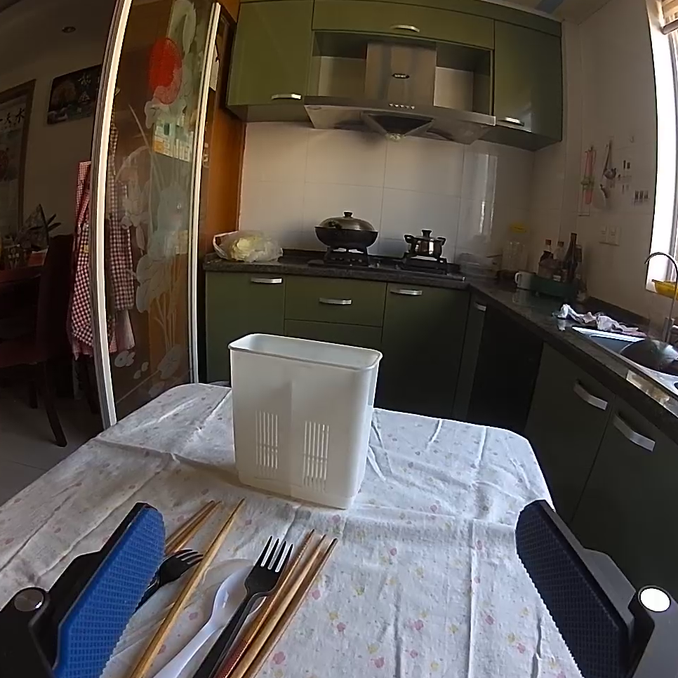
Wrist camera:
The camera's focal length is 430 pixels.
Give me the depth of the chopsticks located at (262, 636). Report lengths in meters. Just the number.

0.278

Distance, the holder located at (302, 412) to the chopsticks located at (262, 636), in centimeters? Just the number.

21.0

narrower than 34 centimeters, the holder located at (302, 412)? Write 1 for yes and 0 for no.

1

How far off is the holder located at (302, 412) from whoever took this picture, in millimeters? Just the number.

412

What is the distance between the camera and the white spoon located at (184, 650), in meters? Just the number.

0.257

